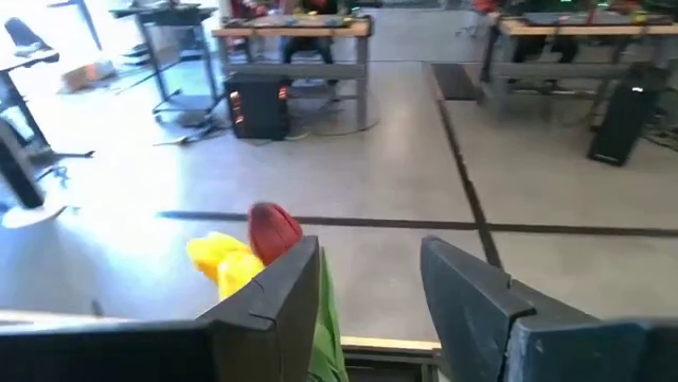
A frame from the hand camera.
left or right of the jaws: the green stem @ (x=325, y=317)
That's left.
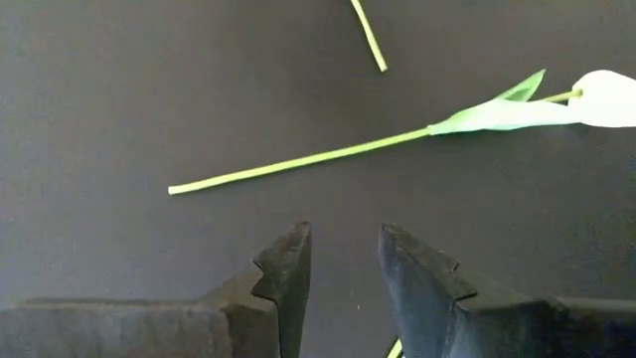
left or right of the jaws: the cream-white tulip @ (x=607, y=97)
That's right.
